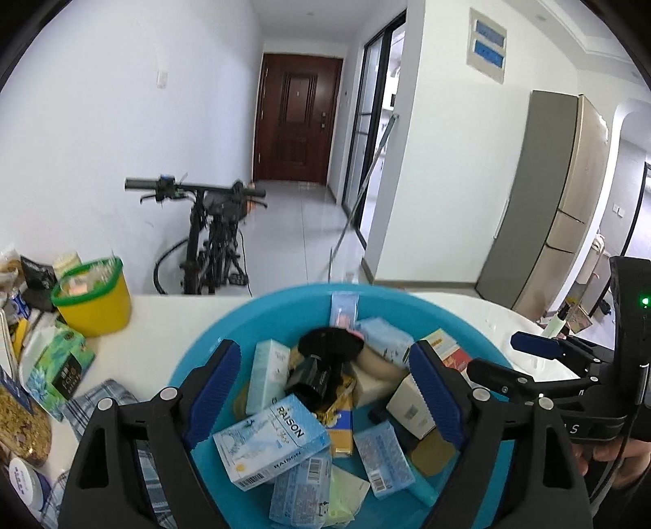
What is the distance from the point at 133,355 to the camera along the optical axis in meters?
0.270

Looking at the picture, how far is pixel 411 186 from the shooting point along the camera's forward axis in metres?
1.367

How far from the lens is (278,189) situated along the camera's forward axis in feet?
11.647

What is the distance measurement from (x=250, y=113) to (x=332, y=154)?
1.416 meters

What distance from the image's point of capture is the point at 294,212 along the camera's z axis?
284.0 centimetres

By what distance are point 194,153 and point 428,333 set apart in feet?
5.424

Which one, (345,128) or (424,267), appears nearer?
(424,267)

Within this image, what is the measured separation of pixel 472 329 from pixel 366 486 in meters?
0.217

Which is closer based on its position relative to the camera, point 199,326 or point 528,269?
point 199,326

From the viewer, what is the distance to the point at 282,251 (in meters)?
2.063

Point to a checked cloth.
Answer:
(84,408)

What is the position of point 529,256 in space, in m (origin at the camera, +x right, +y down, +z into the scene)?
(1.378, -0.128, 1.266)

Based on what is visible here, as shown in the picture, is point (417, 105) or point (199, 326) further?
point (417, 105)

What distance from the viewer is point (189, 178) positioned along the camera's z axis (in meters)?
1.328

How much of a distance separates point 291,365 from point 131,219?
94.4 cm

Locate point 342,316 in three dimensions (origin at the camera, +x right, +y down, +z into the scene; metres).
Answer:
(0.022, 0.050, 0.304)

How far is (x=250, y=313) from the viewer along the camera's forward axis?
0.256 metres

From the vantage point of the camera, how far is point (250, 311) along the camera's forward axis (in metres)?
0.258
